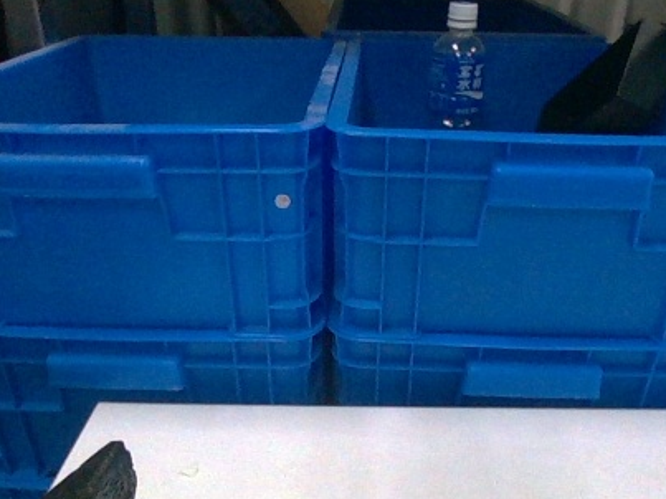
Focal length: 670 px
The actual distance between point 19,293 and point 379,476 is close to 291 millimetres.
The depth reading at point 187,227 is 461 millimetres.
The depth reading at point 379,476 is 437 millimetres.
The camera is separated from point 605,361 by 497 millimetres.
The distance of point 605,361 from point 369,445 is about 193 millimetres.
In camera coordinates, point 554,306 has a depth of 482 millimetres.
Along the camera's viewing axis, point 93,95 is 806 millimetres out.
